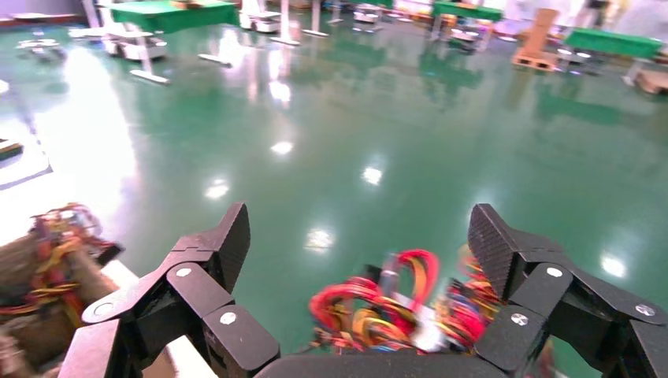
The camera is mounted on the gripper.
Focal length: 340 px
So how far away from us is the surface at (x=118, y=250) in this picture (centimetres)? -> 53.7 cm.
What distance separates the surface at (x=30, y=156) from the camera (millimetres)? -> 1481 mm.
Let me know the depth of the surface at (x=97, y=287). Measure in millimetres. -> 423 mm.
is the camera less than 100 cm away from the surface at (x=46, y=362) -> Yep.
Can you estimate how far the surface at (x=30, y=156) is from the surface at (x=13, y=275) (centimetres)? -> 139.5 cm.
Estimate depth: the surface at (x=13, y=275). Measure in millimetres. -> 453 mm.
